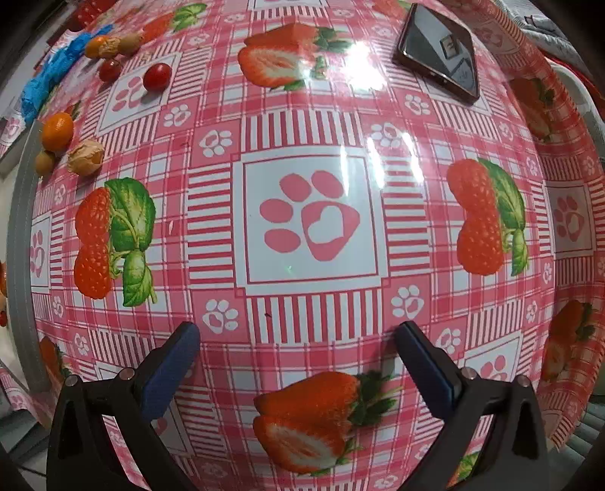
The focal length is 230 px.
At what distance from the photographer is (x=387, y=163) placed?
11.4 cm

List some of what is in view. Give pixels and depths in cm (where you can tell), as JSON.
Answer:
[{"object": "tablecloth", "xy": [310, 125], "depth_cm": 11.4}, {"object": "phone", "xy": [439, 51]}]

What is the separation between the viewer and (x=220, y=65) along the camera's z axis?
11.6cm

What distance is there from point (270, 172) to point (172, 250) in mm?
67

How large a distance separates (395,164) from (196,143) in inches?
4.53

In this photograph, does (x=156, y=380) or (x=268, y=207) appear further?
(x=268, y=207)

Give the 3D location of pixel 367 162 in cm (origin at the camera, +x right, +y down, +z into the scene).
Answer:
(3.8, -5.2, 11.4)

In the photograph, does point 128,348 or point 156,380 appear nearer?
point 156,380

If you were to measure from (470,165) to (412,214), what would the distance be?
6.5 cm

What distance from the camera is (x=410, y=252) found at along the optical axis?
4.45 inches

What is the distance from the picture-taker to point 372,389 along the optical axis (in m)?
0.11

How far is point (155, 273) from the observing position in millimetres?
113

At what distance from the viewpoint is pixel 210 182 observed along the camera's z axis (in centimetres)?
11.4

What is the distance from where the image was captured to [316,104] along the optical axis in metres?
0.12

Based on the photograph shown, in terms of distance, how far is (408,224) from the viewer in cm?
11.3

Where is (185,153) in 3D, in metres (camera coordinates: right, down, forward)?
(-0.065, -0.061, 0.115)

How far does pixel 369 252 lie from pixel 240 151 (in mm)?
87
